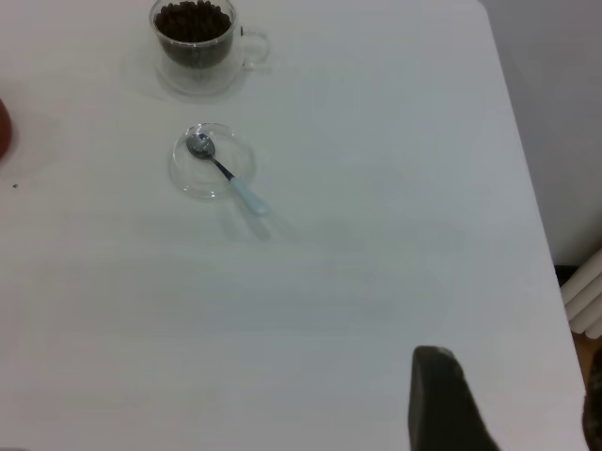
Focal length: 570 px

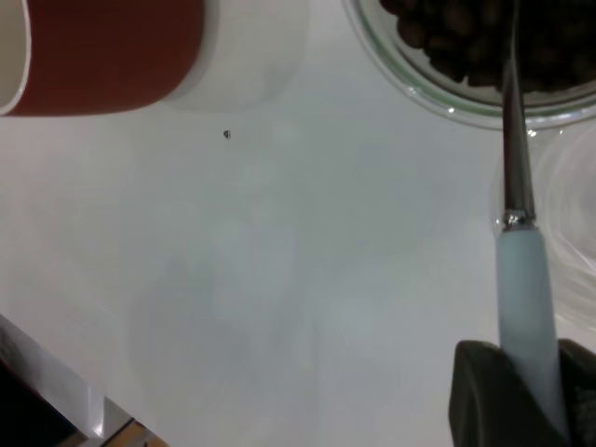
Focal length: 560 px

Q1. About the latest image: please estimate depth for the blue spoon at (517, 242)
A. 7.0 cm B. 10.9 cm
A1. B

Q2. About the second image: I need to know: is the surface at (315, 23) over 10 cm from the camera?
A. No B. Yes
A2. B

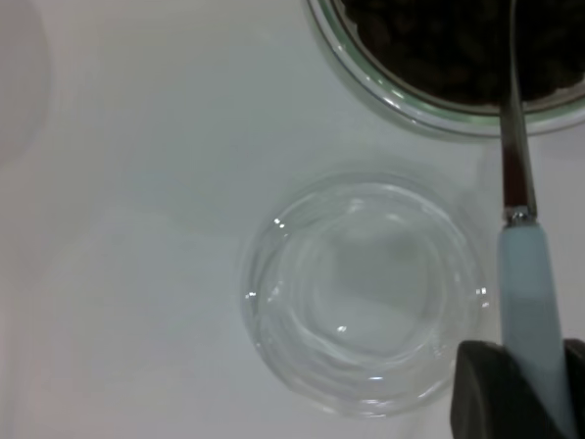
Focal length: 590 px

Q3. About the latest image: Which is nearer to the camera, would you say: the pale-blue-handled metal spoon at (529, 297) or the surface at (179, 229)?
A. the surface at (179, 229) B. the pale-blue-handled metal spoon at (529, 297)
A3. B

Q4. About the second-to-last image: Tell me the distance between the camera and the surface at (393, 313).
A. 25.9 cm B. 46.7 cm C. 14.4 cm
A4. A

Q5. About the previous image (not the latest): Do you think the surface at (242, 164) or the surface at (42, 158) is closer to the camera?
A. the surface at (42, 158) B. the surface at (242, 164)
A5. B

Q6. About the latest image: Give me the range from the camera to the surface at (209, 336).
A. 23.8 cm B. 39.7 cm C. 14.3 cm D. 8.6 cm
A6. A

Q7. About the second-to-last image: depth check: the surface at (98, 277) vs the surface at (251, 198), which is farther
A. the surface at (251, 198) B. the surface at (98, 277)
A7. B

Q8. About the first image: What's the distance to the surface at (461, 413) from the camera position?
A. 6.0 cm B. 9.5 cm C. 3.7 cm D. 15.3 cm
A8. B

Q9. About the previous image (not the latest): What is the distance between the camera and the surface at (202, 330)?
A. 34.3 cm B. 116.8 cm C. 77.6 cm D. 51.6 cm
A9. A

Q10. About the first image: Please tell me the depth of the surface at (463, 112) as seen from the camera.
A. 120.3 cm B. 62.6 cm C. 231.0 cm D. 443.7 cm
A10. B

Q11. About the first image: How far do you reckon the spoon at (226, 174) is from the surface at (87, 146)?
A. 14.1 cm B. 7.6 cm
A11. A

